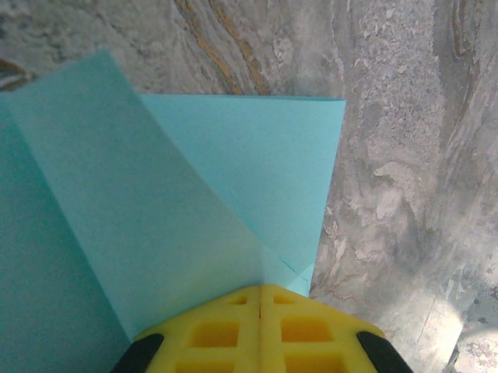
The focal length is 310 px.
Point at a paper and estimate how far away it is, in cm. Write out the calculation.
Location: (191, 197)
Endpoints: (126, 334), (174, 96)
Size in pixels = sqrt((174 - 126)**2 + (334 - 96)**2) = 243 px
True size ~ 5.1 cm
Depth = focal length * true size / size in pixels = 310 * 5.1 / 243 = 6.5 cm
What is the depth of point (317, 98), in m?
0.09
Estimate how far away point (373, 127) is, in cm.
11.0
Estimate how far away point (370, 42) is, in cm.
9.4
